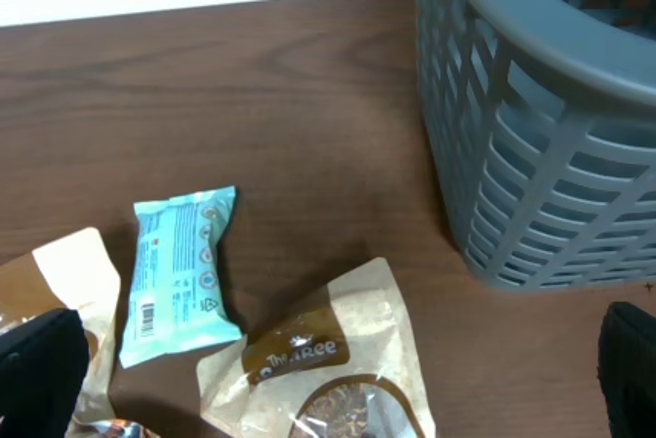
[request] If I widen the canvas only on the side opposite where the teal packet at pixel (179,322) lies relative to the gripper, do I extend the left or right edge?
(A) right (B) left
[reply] A
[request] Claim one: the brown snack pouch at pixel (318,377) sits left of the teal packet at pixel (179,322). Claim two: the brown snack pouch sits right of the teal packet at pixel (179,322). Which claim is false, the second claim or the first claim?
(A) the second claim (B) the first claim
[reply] B
